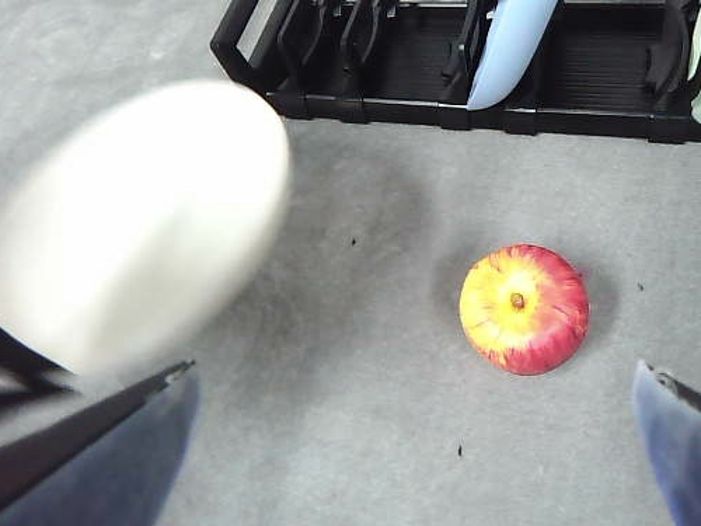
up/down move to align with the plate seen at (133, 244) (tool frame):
0.05 metres down
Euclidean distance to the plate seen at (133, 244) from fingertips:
0.27 metres
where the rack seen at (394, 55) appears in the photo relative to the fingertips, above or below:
above
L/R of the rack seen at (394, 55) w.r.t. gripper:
left
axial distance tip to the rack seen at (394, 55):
0.43 metres
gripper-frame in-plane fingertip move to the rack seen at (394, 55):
0.03 metres left / 0.04 metres up
